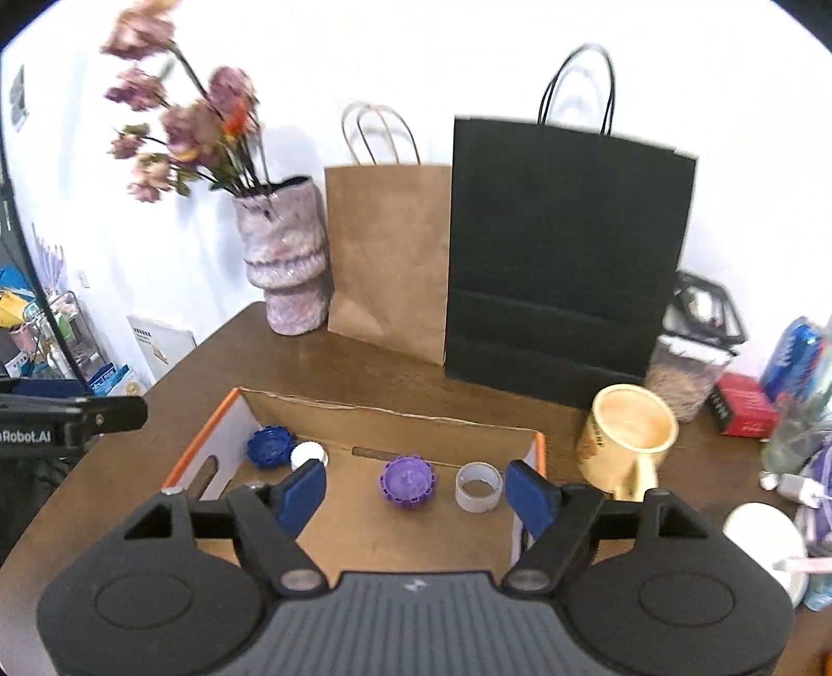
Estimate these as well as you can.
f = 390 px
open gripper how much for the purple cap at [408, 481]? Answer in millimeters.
About 54 mm.
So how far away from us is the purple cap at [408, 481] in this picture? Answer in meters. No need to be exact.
It's about 0.36 m away.
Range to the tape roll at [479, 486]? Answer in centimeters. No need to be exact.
37 cm, roughly.
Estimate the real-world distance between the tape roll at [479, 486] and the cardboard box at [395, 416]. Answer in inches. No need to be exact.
Looks like 4 in.
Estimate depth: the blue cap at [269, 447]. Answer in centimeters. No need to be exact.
It's roughly 40 cm from the lens.
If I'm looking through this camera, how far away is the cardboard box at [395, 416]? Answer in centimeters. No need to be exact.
That's 38 cm.
